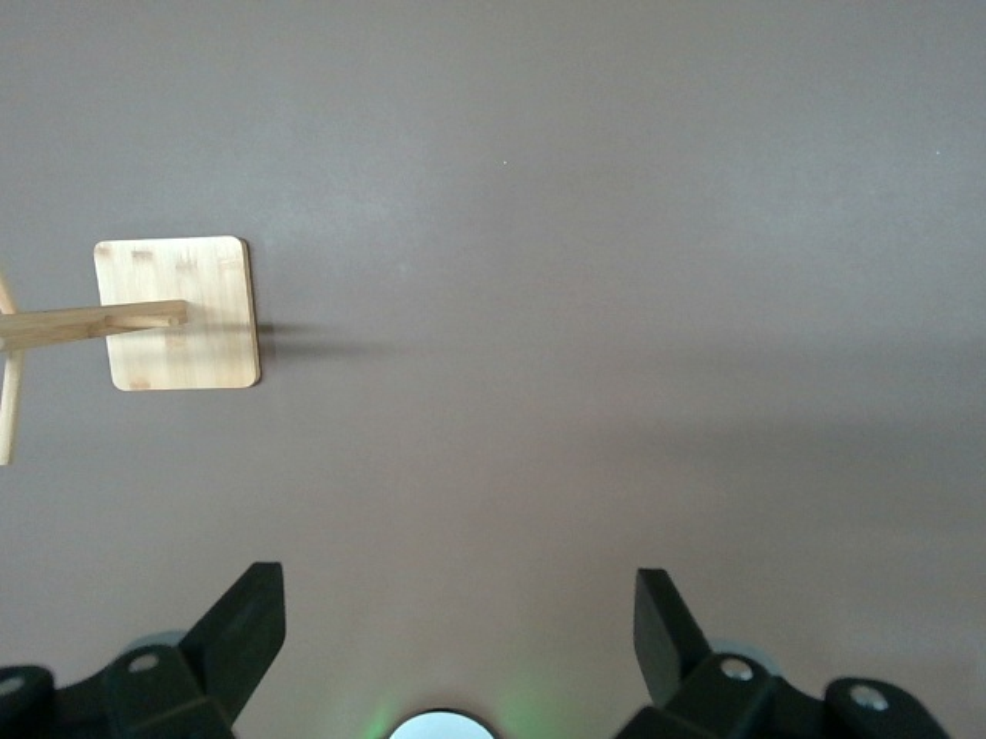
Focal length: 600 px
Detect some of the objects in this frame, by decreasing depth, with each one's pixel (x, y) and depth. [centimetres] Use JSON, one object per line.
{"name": "white round object", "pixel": [720, 645], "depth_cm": 69.3}
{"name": "wooden mug holder", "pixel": [173, 313], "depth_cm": 58.9}

